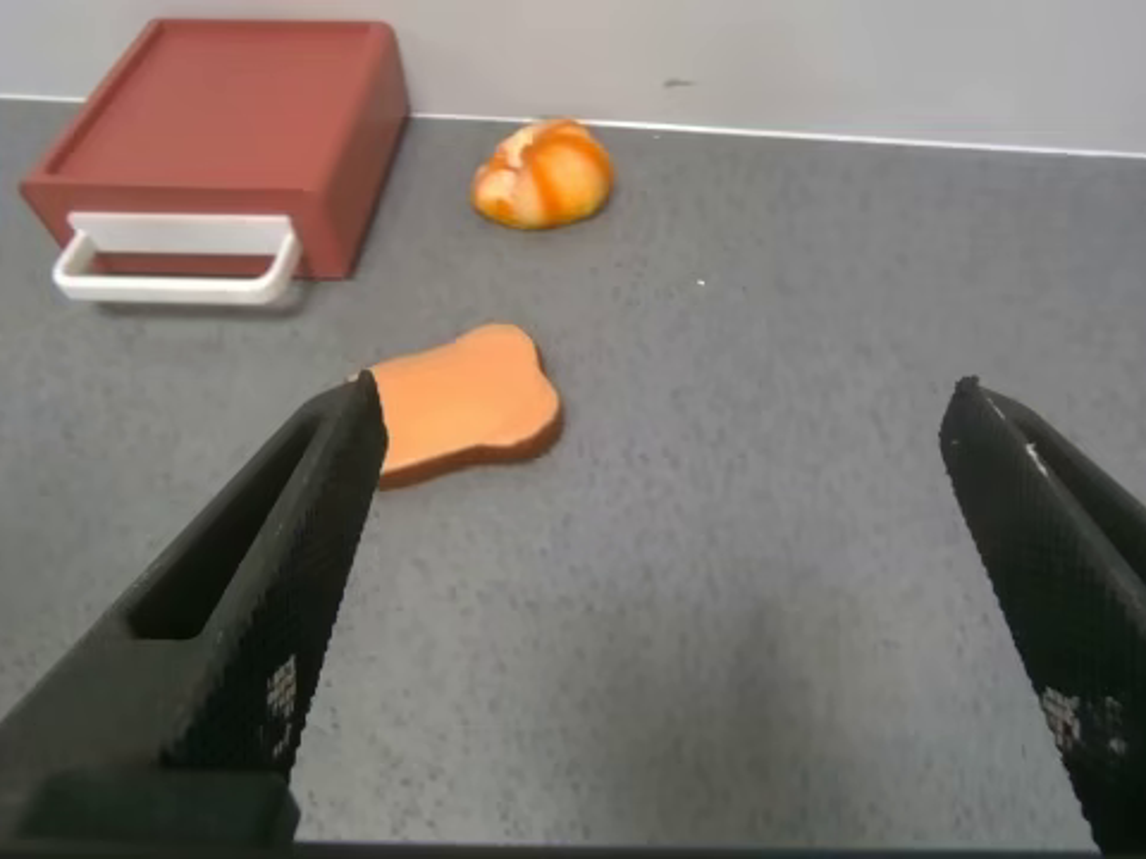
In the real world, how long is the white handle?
15.7cm
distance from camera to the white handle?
51.2cm
